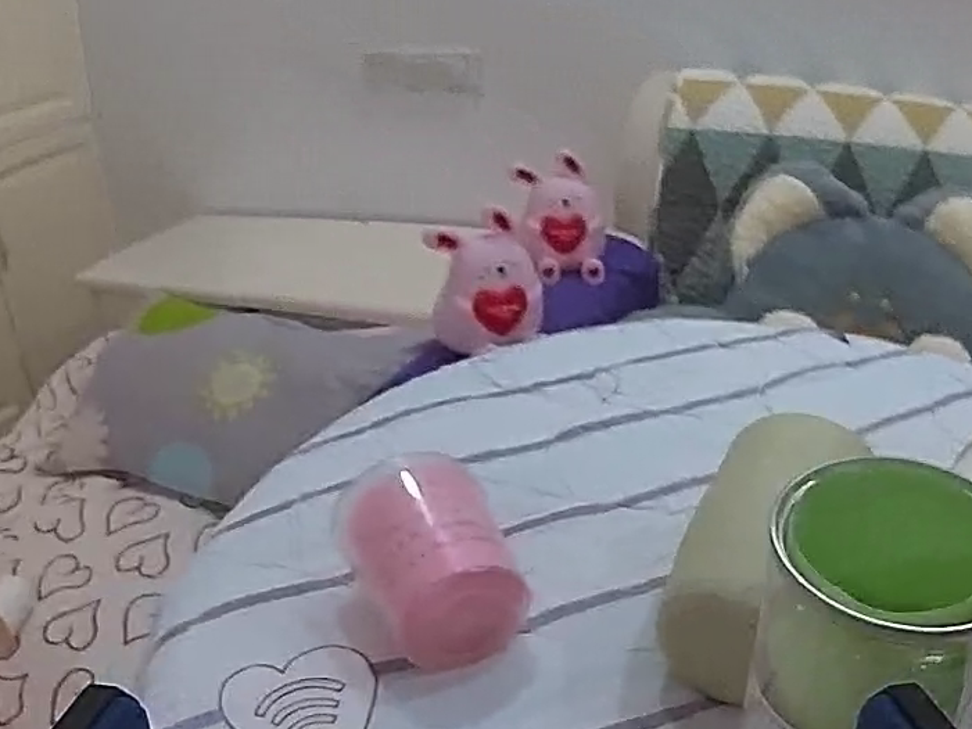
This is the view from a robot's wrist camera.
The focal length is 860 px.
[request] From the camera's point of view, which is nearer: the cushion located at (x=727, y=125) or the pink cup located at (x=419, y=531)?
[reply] The pink cup, by the look of it.
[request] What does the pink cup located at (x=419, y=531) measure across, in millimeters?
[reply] Looks like 56 mm.
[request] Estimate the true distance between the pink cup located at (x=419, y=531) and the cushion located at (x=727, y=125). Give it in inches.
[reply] About 39.0 in apart.
